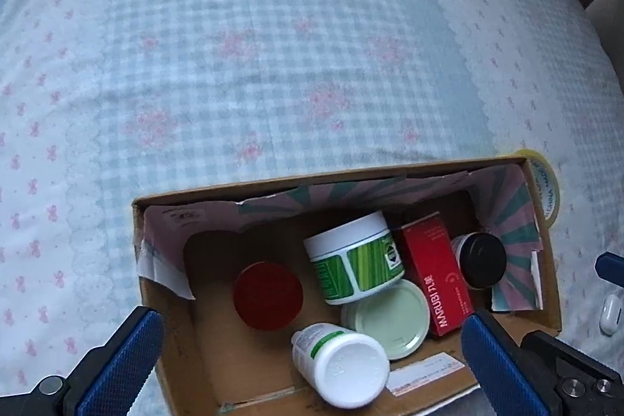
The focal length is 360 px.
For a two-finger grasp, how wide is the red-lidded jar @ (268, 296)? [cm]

5.3 centimetres

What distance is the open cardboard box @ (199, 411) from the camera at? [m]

0.212 metres

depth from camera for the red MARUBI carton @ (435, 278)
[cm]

29.2 centimetres

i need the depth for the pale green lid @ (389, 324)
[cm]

27.8 centimetres

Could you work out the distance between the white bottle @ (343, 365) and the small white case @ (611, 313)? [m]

0.463 metres

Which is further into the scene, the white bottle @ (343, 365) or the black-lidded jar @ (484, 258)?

The black-lidded jar

